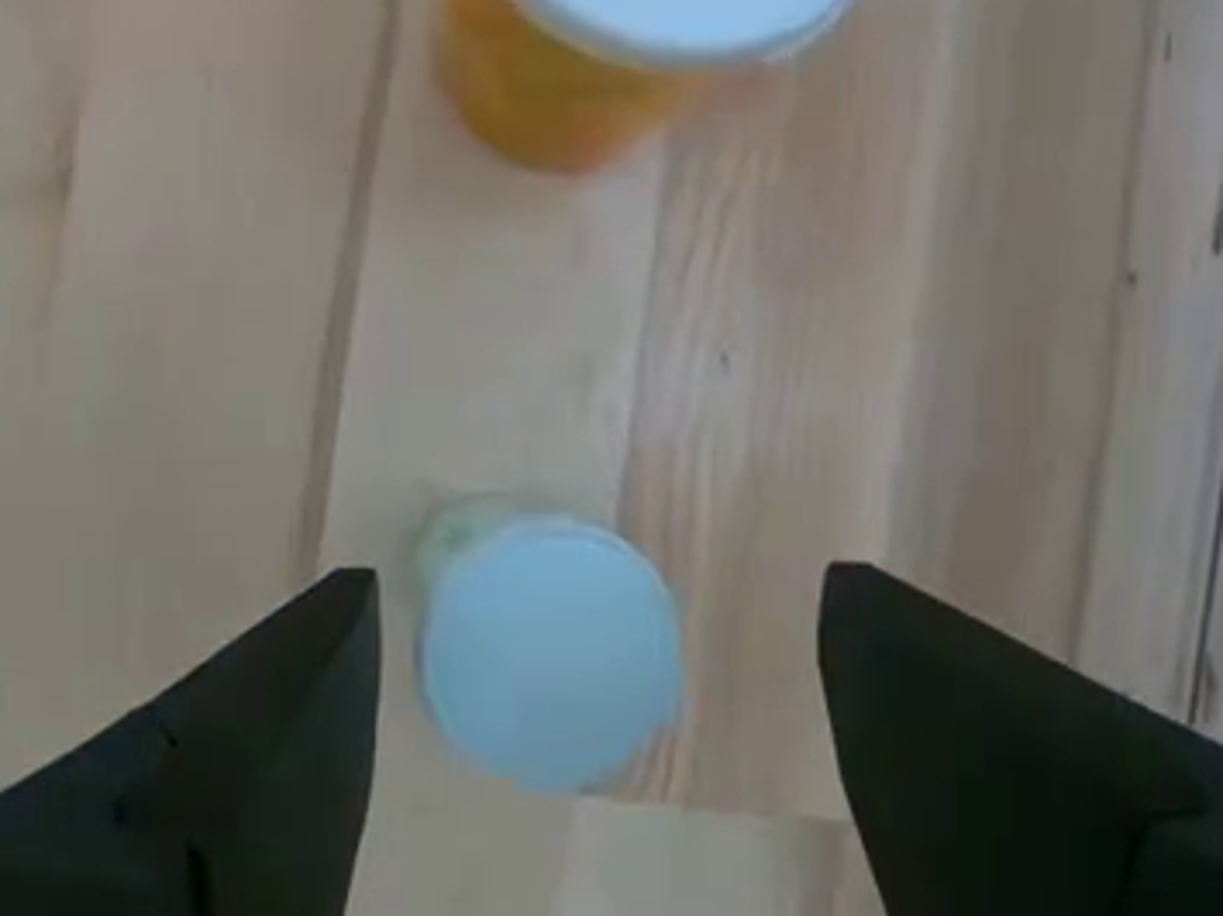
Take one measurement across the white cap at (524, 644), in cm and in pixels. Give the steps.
True size ~ 2.6 cm
Edge pixels: (417, 648), (679, 640)
Size in pixels = sqrt((679 - 417)**2 + (648 - 640)**2) = 262 px
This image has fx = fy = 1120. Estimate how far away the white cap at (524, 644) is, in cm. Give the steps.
Depth = focal length * true size / size in pixels = 1120 * 2.6 / 262 = 11.1 cm
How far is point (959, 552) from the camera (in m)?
0.178
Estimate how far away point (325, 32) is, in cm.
16.8
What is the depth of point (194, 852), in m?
0.063
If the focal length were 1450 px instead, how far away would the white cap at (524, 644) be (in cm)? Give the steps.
Depth = focal length * true size / size in pixels = 1450 * 2.6 / 262 = 14.4 cm
